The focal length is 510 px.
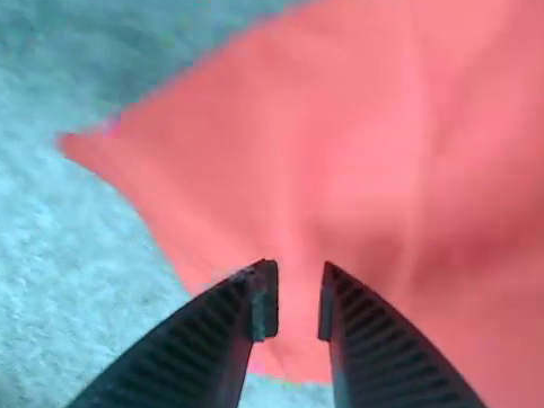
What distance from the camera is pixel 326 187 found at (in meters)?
0.158

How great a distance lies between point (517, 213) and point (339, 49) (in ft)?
0.249

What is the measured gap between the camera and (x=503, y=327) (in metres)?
0.178

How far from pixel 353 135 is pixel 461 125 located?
3.1 centimetres

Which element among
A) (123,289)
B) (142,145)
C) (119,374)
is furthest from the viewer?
(123,289)

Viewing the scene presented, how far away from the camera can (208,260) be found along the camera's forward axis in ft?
0.579

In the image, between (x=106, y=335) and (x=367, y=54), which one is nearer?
(x=367, y=54)

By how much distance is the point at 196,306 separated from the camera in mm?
113

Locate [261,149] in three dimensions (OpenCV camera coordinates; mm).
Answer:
(-3, -17, 154)

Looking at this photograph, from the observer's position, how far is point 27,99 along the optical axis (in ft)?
0.508

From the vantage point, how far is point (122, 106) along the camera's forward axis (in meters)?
0.152

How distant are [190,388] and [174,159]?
0.084 m

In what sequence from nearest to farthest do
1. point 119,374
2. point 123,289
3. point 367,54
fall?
point 119,374 < point 367,54 < point 123,289

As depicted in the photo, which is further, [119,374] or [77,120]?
[77,120]

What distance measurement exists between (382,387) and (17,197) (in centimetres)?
13.6

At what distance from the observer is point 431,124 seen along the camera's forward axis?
14.4 centimetres

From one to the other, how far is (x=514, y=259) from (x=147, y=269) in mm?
124

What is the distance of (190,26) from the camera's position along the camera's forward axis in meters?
0.139

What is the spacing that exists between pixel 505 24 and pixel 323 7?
0.158 feet

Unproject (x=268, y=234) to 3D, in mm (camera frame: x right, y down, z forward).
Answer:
(-1, 10, 169)

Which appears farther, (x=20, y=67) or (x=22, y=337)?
(x=22, y=337)

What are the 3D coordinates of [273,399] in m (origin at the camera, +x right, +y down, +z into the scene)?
(0.001, 0.079, 0.207)

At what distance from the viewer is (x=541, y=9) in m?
0.127
